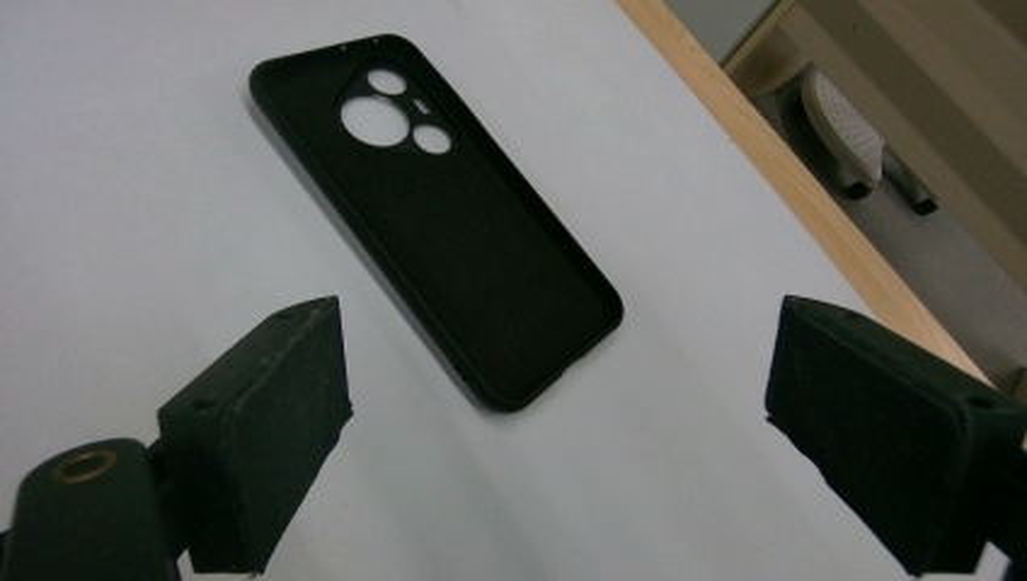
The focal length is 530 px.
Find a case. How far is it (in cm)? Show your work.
Position in the image: (449, 206)
Edges: (324, 49), (564, 368)
Size in pixels = √((564 − 324)² + (368 − 49)²) = 399 px
True size ≈ 17.0 cm
Distance = focal length × true size / size in pixels = 530 × 17.0 / 399 = 22.6 cm
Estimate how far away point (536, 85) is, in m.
0.282
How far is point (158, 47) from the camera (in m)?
0.205
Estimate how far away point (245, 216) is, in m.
0.186
